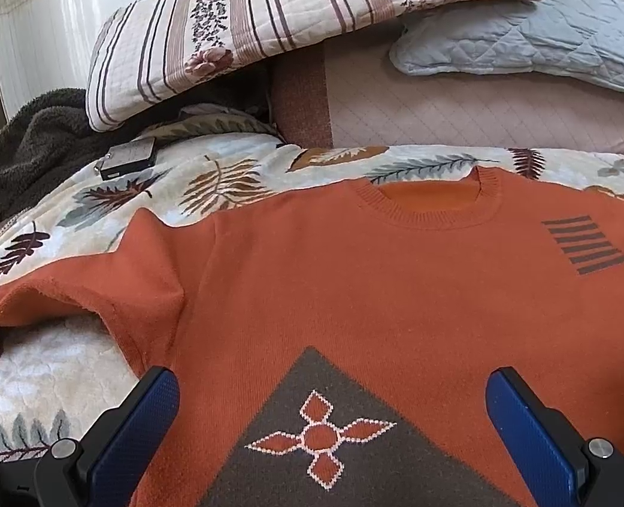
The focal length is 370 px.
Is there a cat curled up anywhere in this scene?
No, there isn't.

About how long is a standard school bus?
Around 10 to 12 metres

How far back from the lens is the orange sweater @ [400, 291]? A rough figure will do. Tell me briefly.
Estimated at 258 mm.

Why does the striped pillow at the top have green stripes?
Its stripes are actually dark brownish tones on a white background, not green.

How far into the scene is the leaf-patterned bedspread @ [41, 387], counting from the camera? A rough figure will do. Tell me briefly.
About 206 mm from the camera.

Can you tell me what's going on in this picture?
A knitted garment is spread out on a bed with a leaf-print cover, with pillows behind it and two blue-padded gripper fingers in the foreground.

